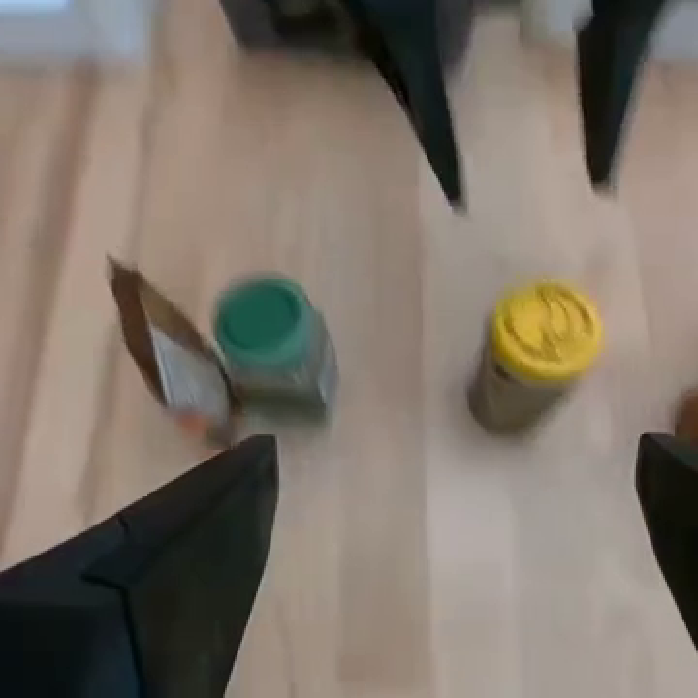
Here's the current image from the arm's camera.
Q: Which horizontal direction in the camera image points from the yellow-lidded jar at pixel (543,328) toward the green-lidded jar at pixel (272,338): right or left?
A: Left
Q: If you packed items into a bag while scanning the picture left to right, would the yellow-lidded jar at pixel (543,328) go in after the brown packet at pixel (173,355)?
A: Yes
